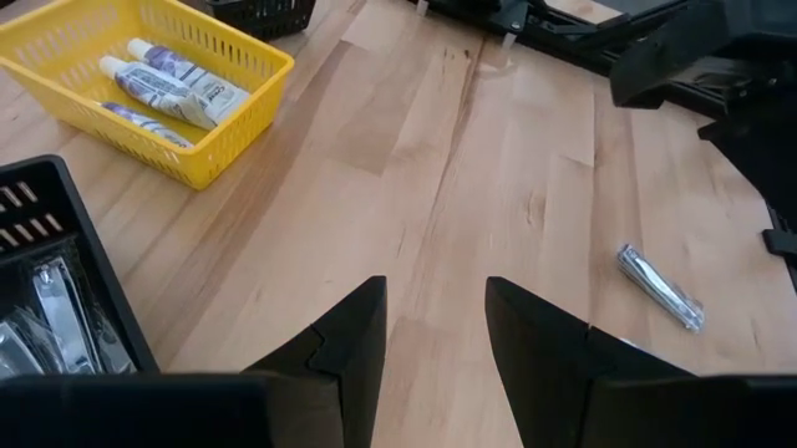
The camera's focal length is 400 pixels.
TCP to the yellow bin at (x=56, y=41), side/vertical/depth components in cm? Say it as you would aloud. Twenty-four centimetres left; eight centimetres up; twenty centimetres forward.
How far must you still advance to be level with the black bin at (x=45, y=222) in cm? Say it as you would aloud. Twelve centimetres.
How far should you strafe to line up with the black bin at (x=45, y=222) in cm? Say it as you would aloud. Twenty-one centimetres left.
